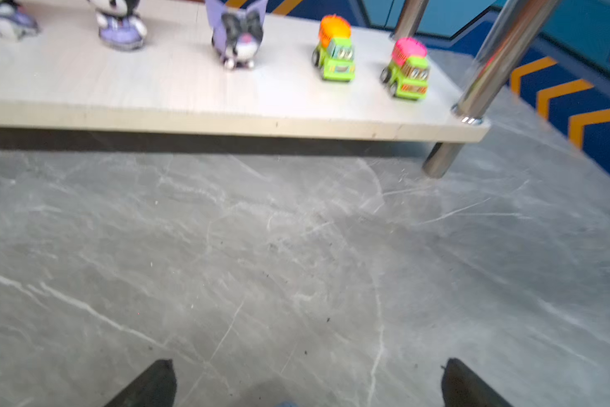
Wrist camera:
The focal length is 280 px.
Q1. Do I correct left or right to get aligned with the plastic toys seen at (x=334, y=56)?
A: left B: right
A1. B

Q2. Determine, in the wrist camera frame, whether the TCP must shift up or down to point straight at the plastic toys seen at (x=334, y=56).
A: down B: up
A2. B

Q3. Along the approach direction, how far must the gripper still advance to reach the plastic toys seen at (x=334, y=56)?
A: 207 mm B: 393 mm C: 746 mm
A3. A

